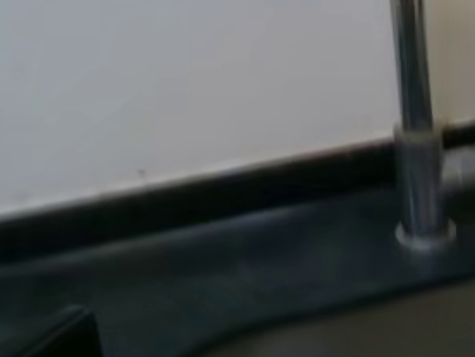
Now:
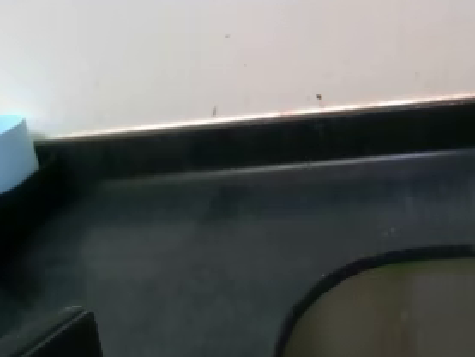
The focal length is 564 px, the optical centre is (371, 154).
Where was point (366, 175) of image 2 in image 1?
[200, 246]
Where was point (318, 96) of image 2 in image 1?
[140, 172]
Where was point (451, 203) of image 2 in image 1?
[287, 266]
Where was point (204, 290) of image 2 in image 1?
out of view
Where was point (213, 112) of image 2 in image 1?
[20, 198]
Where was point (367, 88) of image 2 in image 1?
[193, 156]
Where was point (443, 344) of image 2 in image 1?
out of view
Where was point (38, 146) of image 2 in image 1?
out of view
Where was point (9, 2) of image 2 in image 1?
out of view
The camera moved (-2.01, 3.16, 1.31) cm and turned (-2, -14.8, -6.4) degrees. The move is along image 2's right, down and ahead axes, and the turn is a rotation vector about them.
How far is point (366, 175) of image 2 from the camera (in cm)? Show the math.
In image 1: (200, 246)
Lens distortion: small
Without the rotation = (200, 246) rotated by (2, 14.8, 6.4) degrees = (343, 211)
Shift in y = 211 - 175 = 36 px
Pixels from centre = 211 - 154 = 57 px
Depth = (focal length * move down - pixels from centre * move ahead) / shift = (564 * 3.16 - 57 * 1.31) / 36 = (1782.24 - 74.67) / 36 = 1707.57 / 36 = 47.4 cm
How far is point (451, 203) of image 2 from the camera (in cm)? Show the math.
In image 1: (287, 266)
Lens distortion: small
Without the rotation = (287, 266) rotated by (2, 14.8, 6.4) degrees = (423, 243)
Shift in y = 243 - 203 = 40 px
Pixels from centre = 243 - 154 = 89 px
Depth = (focal length * move down - pixels from centre * move ahead) / shift = (564 * 3.16 - 89 * 1.31) / 40 = (1782.24 - 116.59) / 40 = 1665.65 / 40 = 41.6 cm
